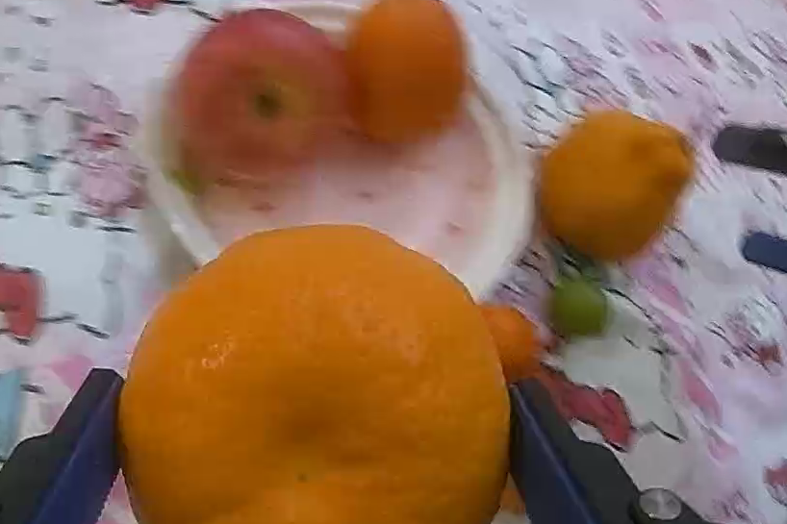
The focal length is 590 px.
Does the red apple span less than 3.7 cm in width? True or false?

false

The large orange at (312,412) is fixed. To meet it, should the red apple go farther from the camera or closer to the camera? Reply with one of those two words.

closer

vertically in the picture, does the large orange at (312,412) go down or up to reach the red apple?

up

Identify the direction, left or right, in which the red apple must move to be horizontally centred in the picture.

right

